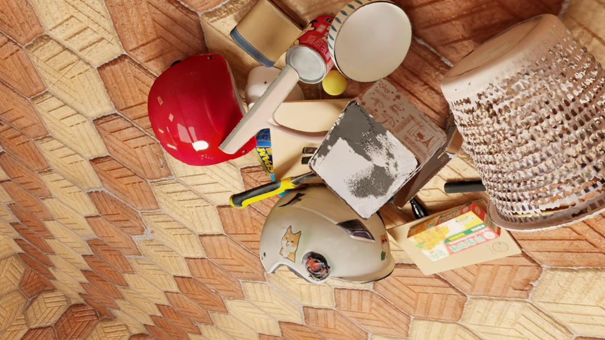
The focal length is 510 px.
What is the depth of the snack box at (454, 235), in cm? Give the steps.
Edges: (414, 245), (488, 217)
Actual size ≈ 14.6 cm
Apparent size = √((488 - 414)² + (245 - 217)²) = 79 px
Depth = focal length × actual size / apparent size = 510 × 14.6 / 79 = 94.3 cm
